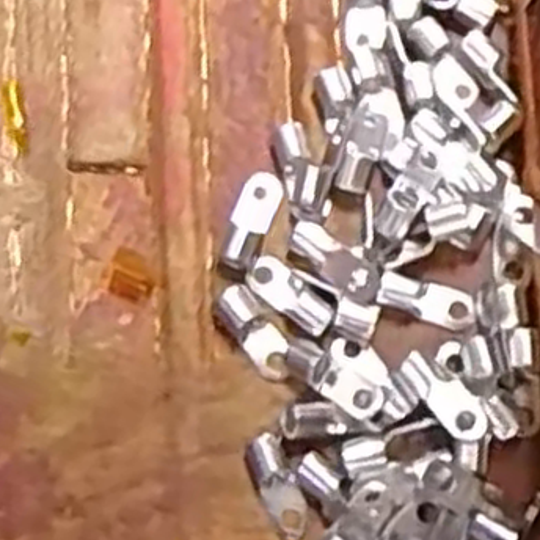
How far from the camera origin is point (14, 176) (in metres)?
0.353

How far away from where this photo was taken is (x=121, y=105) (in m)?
0.359

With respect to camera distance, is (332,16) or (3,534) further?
(332,16)

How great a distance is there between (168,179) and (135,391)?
0.227 feet

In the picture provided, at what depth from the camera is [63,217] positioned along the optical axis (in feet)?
1.151

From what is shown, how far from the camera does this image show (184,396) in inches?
13.26

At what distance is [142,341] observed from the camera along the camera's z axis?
1.121 ft

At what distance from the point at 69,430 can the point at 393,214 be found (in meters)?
0.120

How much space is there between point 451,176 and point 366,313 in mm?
51

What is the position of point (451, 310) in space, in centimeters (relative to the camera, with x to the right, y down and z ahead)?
(5.6, 1.2, 34.1)

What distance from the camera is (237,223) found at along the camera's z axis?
341mm

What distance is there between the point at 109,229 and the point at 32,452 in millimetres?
73

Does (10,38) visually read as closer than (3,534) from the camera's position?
No

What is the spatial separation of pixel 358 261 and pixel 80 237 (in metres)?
0.090

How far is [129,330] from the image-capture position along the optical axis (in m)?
0.342

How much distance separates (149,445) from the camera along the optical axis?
33.4cm

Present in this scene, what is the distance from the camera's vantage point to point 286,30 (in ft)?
1.200

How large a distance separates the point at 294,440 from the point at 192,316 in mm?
51

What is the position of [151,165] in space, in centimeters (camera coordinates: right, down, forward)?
(-3.9, -3.4, 35.4)

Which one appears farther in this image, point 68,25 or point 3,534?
point 68,25

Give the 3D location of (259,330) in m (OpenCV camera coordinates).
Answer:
(-0.003, 0.019, 0.337)
